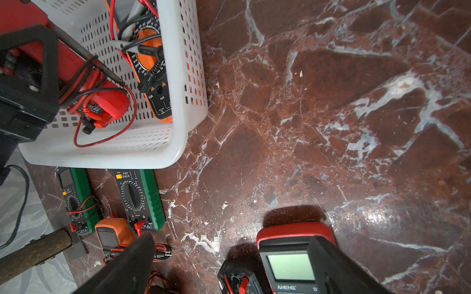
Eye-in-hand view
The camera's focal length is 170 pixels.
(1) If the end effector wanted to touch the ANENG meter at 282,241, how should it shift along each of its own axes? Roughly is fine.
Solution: right: 6 cm, down: 9 cm, forward: 7 cm
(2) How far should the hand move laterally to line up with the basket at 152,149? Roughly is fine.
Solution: left: 7 cm
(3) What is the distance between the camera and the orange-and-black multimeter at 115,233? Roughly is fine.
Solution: 32 cm
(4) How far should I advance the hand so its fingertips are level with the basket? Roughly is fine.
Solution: 8 cm
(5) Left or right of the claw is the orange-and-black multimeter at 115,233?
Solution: left
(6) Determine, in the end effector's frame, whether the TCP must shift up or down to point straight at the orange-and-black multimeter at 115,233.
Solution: down
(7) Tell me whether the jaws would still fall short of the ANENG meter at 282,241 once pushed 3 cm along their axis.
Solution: yes
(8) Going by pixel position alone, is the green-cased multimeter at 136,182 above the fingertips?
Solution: yes
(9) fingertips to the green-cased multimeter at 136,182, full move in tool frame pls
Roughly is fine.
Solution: left: 17 cm, down: 9 cm, forward: 17 cm
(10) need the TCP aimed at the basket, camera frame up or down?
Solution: up
